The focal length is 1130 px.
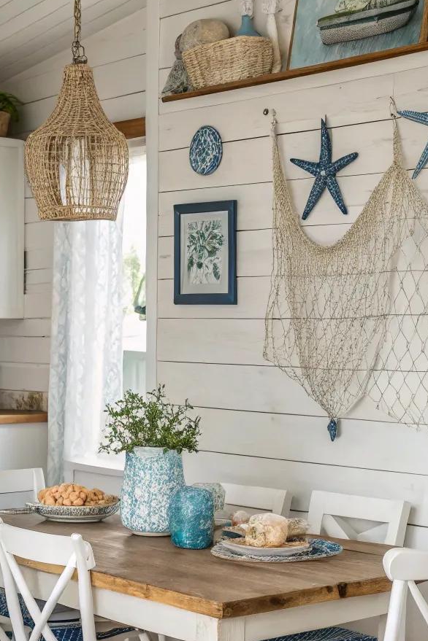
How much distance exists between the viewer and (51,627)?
3.22m

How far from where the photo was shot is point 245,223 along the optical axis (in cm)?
395

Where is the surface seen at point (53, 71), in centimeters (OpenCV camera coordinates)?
(-75, -116, 532)

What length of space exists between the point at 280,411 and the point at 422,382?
1.98ft

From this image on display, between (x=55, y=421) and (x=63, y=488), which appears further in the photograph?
(x=55, y=421)

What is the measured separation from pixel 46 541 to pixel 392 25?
1887mm

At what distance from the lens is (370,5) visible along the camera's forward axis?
11.5 feet

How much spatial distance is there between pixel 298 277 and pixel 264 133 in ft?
1.72

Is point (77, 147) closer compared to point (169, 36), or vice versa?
point (77, 147)

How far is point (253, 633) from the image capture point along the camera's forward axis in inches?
94.6

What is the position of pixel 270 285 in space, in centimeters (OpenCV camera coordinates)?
(19, -12, 385)

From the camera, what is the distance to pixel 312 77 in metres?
3.71

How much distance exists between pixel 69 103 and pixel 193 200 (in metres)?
1.19

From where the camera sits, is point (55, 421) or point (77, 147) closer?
point (77, 147)

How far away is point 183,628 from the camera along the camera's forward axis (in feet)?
7.96

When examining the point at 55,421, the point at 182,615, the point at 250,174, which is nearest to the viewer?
the point at 182,615

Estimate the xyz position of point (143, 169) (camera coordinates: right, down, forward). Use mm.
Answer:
(-308, -657, 4951)

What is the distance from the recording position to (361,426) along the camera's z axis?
3532 mm

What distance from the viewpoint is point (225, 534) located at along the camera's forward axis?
3118 millimetres

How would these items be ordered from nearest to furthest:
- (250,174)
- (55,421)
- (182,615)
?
(182,615), (250,174), (55,421)

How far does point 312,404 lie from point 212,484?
65 centimetres

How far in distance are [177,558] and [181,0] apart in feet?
7.70

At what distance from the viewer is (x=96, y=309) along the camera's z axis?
4965 mm
